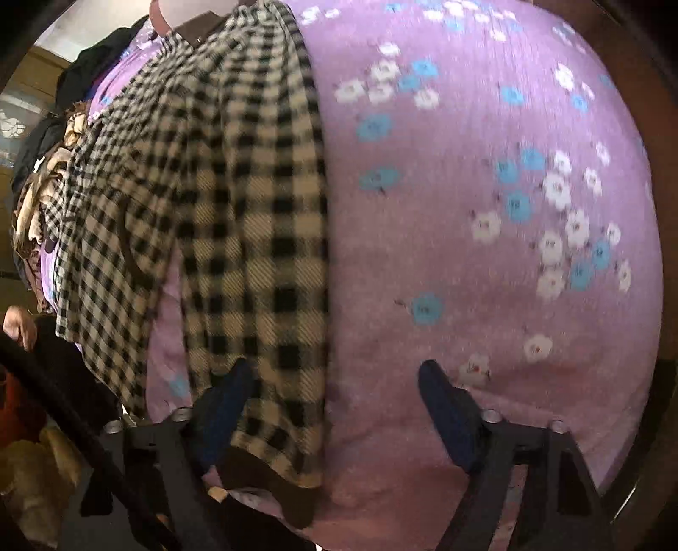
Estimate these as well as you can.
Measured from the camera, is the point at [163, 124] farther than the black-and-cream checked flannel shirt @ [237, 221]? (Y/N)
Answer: Y
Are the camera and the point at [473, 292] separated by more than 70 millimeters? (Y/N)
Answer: Y
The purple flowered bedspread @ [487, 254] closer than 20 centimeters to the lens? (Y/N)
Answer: Y
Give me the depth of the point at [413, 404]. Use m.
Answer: Depth: 0.131 meters.
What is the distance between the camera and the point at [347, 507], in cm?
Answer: I'd say 13.0 centimeters.
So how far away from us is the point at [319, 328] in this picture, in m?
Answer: 0.126 meters.
